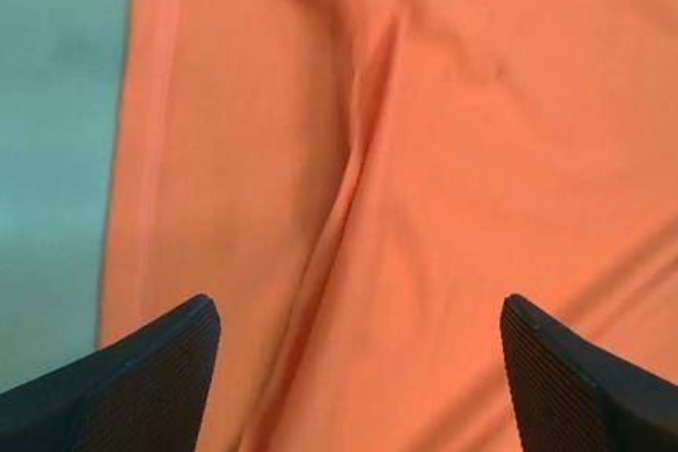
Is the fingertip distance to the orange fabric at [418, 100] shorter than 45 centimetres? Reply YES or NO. YES.
